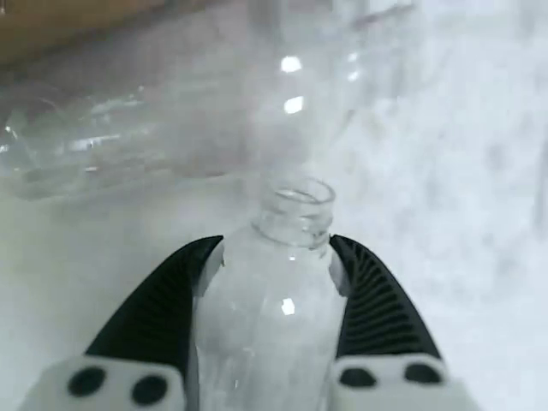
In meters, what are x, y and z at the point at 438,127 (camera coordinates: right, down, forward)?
(0.057, -0.029, 0.141)

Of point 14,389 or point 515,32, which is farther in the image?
point 14,389

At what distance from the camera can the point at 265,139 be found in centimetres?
14.5

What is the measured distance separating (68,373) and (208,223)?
91 millimetres

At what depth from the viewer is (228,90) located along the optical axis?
0.140 metres

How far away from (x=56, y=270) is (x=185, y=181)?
0.246 feet

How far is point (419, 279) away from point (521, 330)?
5.4 centimetres

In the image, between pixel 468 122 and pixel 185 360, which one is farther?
pixel 468 122

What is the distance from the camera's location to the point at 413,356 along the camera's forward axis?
8.3 centimetres

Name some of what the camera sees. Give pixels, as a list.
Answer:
- clear plastic bottle (275, 342)

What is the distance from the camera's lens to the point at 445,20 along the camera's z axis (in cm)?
12.7

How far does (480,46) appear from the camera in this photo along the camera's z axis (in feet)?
0.426

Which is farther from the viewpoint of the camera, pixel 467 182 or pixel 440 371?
pixel 467 182

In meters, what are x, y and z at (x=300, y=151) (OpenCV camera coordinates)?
(0.007, -0.021, 0.146)

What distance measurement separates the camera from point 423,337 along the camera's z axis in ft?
0.292

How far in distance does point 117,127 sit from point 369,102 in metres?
0.094

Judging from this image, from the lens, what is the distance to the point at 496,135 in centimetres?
14.1

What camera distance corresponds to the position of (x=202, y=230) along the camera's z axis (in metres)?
0.161
